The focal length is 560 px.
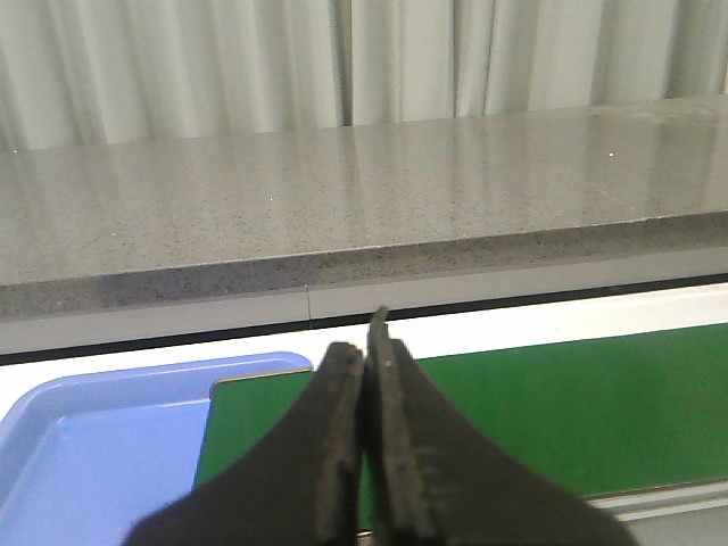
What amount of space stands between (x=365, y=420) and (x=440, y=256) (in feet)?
1.674

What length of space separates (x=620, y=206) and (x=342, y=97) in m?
0.691

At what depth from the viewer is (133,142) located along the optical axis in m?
1.157

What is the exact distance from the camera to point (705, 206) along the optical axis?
634mm

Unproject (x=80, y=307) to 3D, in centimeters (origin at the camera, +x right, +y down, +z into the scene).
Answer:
(-29.6, 6.2, 58.5)

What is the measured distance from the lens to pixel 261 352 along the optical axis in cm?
59.7

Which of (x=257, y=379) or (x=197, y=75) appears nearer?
(x=257, y=379)

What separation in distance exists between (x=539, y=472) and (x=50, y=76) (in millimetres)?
1145

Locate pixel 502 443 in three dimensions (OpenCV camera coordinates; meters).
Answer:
(0.091, 0.129, 0.372)

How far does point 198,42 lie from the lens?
43.16 inches

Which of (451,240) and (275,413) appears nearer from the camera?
(275,413)

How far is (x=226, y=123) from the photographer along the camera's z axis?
119.4 centimetres

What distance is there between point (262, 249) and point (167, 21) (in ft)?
2.184

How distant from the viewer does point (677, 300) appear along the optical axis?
63.5cm

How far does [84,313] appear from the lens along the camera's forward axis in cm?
59.0

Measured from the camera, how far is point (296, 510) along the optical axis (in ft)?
0.206

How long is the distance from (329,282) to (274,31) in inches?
27.42

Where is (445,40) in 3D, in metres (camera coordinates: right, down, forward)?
(0.162, -0.418, 1.130)

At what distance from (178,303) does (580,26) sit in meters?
1.003

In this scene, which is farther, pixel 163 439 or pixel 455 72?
pixel 455 72

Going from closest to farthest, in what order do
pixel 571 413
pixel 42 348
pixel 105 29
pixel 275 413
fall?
pixel 571 413 < pixel 275 413 < pixel 42 348 < pixel 105 29

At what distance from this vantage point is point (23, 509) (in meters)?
0.416

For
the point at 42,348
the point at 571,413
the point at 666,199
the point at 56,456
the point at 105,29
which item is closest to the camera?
the point at 571,413
